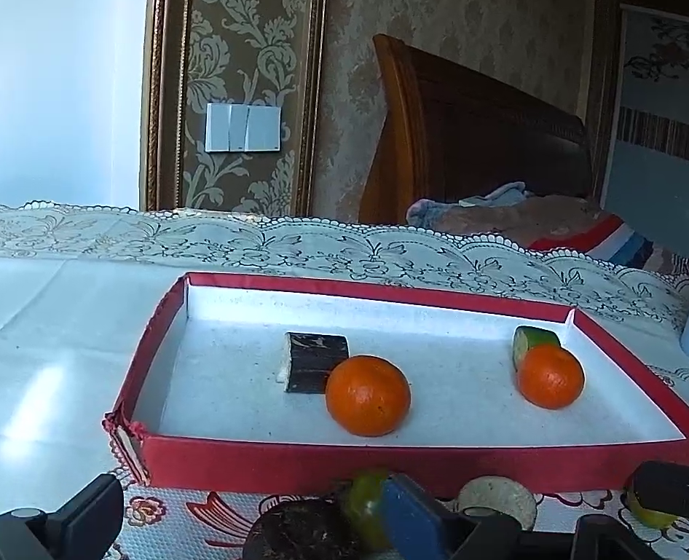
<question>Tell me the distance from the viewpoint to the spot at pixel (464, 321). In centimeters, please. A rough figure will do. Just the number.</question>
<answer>41</answer>
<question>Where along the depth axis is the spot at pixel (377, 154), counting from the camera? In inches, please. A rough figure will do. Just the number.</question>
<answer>52</answer>
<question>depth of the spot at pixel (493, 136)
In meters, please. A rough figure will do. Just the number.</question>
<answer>1.66</answer>
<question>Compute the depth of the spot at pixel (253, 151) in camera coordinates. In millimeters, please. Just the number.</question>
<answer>1016</answer>
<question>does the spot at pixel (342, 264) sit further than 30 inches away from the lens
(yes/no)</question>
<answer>no</answer>
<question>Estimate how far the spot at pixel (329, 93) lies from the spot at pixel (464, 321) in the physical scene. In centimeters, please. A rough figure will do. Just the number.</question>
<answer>93</answer>
